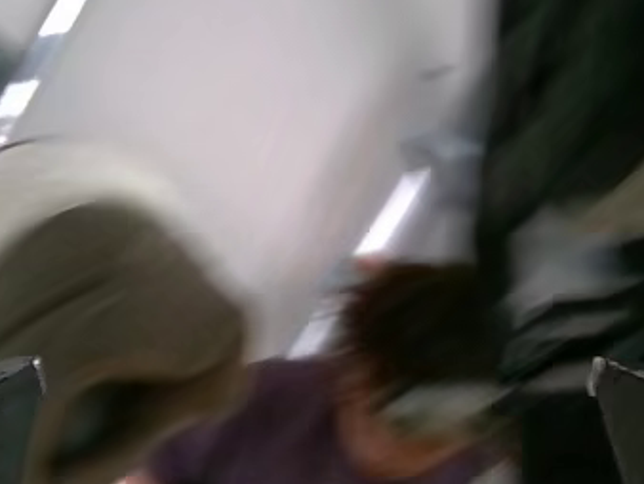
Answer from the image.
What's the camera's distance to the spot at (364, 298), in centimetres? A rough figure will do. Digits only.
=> 86
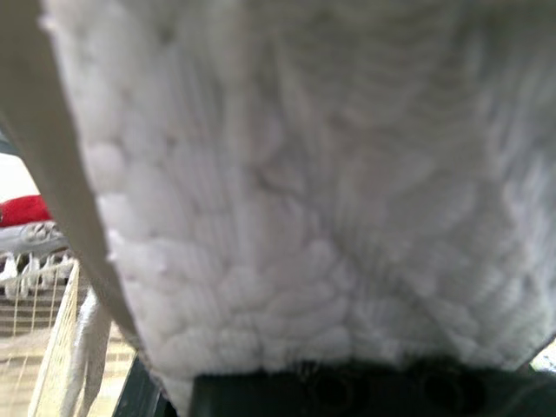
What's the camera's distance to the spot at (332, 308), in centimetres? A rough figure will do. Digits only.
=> 6
